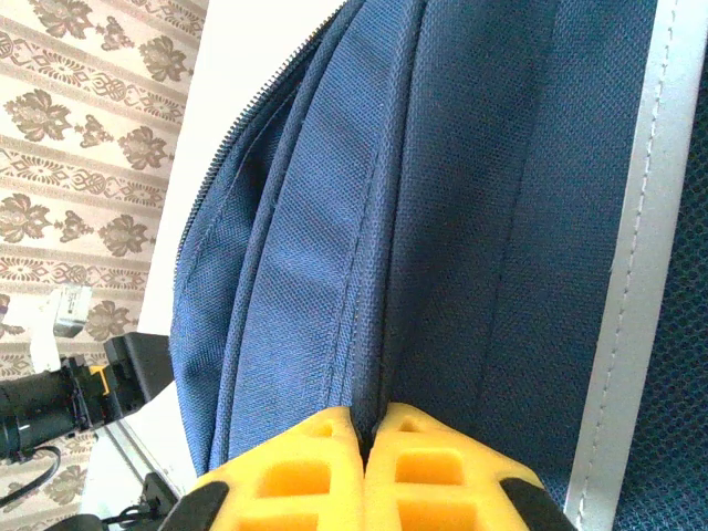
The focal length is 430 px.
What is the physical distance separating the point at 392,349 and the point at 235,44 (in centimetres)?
58.3

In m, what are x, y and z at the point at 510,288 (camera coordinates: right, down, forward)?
(0.035, 0.005, 0.099)

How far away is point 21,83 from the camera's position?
0.552 m

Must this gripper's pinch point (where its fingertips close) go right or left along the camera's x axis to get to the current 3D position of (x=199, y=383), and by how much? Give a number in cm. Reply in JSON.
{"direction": "left", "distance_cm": 4.8}

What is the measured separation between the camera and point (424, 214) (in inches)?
3.49

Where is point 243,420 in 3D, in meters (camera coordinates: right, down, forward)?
(-0.031, 0.042, 0.117)

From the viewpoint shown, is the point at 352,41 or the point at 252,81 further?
the point at 252,81

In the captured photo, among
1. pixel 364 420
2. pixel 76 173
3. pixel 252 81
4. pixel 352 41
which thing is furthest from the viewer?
pixel 76 173

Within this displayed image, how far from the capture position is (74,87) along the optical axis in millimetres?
594

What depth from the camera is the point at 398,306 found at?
0.086m

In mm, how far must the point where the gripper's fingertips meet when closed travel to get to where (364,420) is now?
13

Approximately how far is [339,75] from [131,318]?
73.0cm

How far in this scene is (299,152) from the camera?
11.3cm

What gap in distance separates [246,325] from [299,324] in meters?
0.020

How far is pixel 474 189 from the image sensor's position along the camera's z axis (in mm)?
97

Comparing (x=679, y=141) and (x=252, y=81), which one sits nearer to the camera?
(x=679, y=141)

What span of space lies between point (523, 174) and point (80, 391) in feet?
1.215

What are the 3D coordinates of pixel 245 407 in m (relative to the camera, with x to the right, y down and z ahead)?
(-0.030, 0.039, 0.117)

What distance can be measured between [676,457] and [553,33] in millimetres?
97

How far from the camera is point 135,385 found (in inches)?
13.85

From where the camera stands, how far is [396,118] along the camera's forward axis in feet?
0.279

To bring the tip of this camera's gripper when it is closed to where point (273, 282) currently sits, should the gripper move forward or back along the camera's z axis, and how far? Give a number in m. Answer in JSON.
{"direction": "forward", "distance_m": 0.022}

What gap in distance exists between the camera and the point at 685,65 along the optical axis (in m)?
0.091

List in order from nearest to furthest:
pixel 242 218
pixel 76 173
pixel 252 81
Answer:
pixel 242 218 < pixel 252 81 < pixel 76 173

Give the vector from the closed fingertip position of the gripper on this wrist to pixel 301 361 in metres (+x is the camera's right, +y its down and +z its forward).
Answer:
(-0.015, -0.012, 0.014)

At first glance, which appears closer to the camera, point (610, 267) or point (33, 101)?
point (610, 267)

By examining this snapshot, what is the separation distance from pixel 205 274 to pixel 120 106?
25.33 inches
